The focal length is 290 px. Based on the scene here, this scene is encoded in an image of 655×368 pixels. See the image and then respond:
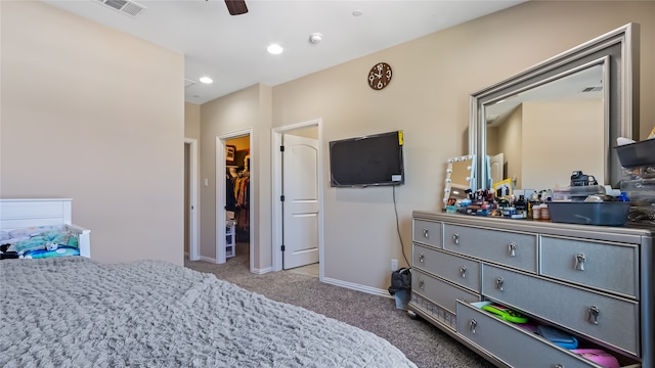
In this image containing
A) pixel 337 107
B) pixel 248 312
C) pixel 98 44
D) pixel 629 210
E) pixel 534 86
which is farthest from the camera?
pixel 337 107

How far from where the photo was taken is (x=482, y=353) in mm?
1661

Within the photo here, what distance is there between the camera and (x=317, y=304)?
284cm

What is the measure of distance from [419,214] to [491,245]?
70cm

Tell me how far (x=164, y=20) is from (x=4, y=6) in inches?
39.8

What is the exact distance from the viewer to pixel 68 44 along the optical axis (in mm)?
2383

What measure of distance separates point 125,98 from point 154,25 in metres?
0.71

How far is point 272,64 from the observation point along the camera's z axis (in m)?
3.38

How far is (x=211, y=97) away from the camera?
4.48 m

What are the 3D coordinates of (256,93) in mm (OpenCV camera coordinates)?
(-967, -1231, 3994)

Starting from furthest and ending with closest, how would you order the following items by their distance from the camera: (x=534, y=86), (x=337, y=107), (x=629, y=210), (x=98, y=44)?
(x=337, y=107), (x=98, y=44), (x=534, y=86), (x=629, y=210)

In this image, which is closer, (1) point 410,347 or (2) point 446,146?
(1) point 410,347

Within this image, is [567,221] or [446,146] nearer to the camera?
[567,221]

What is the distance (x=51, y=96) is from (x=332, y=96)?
2533 mm

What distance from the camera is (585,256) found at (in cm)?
127

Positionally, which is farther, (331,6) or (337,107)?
(337,107)

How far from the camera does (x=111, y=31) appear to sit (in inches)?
103

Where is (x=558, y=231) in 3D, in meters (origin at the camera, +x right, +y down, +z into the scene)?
(1.08, 0.22, 1.37)

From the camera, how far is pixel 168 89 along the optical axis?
9.82 ft

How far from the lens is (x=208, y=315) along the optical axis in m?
0.81

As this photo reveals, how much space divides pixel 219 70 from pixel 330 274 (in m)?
2.77

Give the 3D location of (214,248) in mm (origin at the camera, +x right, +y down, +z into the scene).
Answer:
(-1738, 999, 4516)

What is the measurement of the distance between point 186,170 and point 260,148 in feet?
5.42
